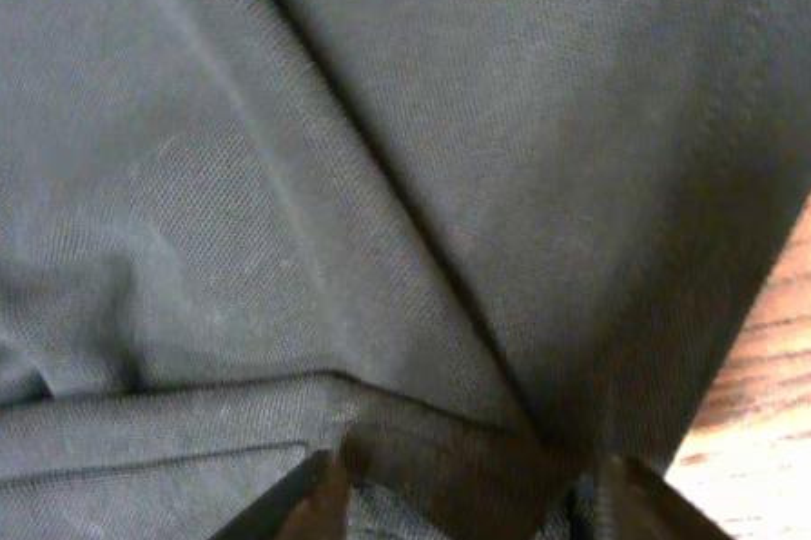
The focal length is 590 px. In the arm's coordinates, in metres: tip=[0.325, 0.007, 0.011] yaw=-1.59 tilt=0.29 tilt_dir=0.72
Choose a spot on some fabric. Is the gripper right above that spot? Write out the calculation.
Fabric: at (361, 196)
Spot straight below the gripper: (484, 446)
Error right in the picture ≈ -0.024 m
Error up in the picture ≈ 0.045 m
Picture right, in the arm's axes = (cos(yaw), sin(yaw)) = (cos(-1.59), sin(-1.59)) = (-0.019, -1.000)
Picture up, in the arm's axes = (-sin(yaw), cos(yaw)) = (1.000, -0.019)
Move = error right * picture right + error up * picture up = -0.024 * (-0.019, -1.000) + 0.045 * (1.000, -0.019) = (0.045, 0.023) m
Target = tip + move = (0.325, 0.007) + (0.045, 0.023) = (0.370, 0.030) m
Distance to move = sqrt(0.045^2 + 0.023^2) = 0.051 m
Lined up (within 0.02 m)? 0.051 >= 0.02, so no
